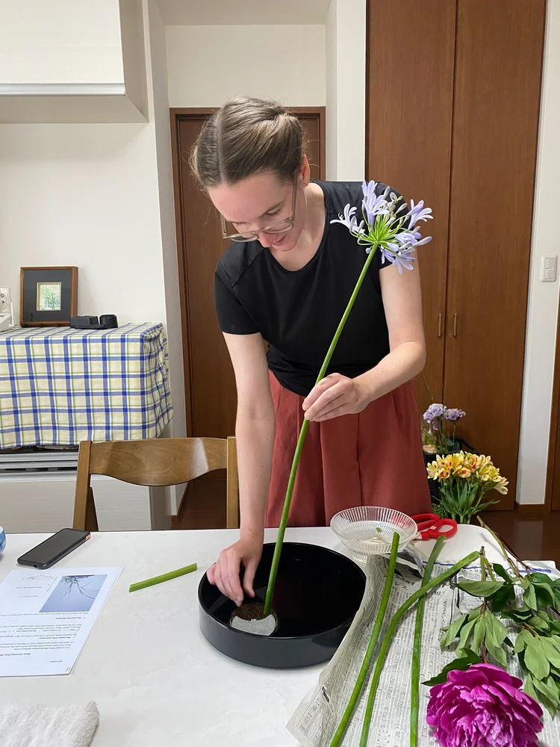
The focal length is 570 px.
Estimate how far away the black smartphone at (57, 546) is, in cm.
106.3
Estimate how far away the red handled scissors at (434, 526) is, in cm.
106.9
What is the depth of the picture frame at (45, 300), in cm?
272.1
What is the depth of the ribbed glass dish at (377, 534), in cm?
97.8
